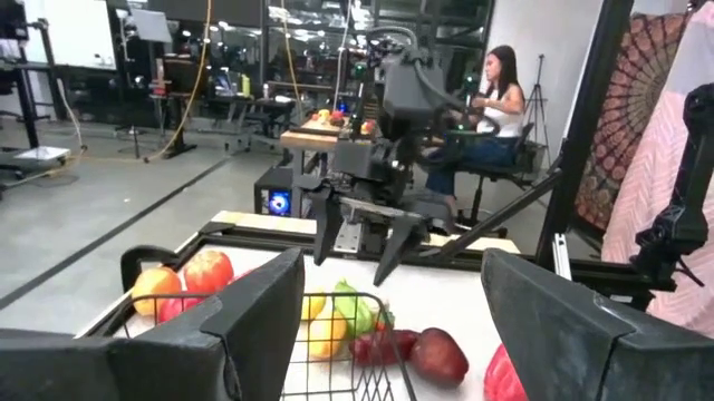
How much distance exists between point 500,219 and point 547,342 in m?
0.702

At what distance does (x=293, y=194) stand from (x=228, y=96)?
2.091 metres

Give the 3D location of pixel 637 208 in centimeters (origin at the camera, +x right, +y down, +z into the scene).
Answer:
(177.0, 3.1, 228.8)

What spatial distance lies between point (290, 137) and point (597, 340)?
1939 millimetres

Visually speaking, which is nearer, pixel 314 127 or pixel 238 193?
pixel 314 127

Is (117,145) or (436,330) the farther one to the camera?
(117,145)

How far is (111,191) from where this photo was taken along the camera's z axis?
299.6 cm

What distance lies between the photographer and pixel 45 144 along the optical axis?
11.772 feet

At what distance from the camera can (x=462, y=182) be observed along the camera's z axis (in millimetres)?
3165

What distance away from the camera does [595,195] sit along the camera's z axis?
2.826m

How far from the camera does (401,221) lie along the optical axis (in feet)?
1.221

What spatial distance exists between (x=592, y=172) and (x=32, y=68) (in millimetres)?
4768

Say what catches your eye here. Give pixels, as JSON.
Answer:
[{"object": "person", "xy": [497, 94]}]

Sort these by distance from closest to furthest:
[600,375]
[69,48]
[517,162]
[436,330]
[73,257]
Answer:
[600,375], [436,330], [73,257], [517,162], [69,48]

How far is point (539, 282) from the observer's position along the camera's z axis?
3.15 inches

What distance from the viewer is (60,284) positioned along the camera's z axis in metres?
1.834

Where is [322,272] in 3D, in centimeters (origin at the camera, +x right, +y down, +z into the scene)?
(-7.3, 13.2, 69.9)

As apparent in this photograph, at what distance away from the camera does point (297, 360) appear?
48.2 centimetres
